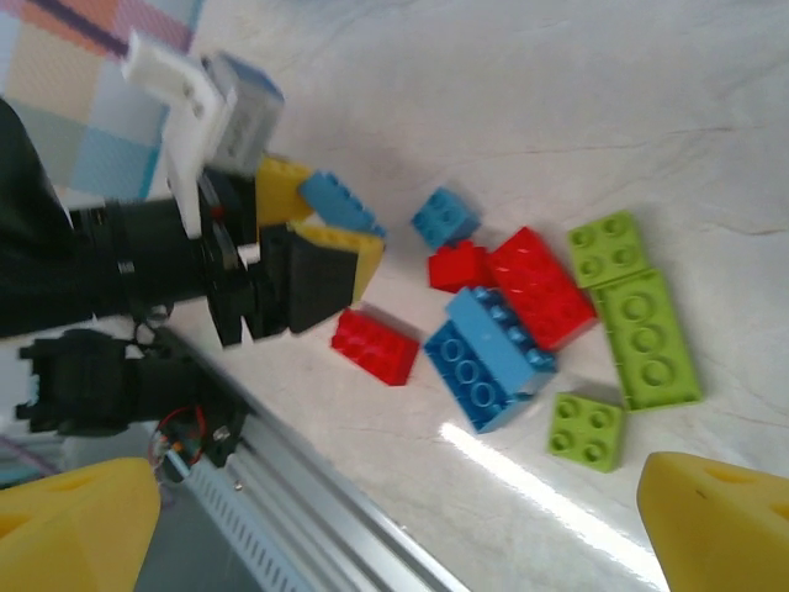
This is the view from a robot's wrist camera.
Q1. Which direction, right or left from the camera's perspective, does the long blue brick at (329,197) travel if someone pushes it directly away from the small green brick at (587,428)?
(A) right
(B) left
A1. (B)

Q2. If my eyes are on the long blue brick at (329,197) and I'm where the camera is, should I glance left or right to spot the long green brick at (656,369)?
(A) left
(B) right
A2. (B)

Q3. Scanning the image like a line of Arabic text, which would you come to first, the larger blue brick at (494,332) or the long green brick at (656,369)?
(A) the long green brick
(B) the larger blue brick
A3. (A)

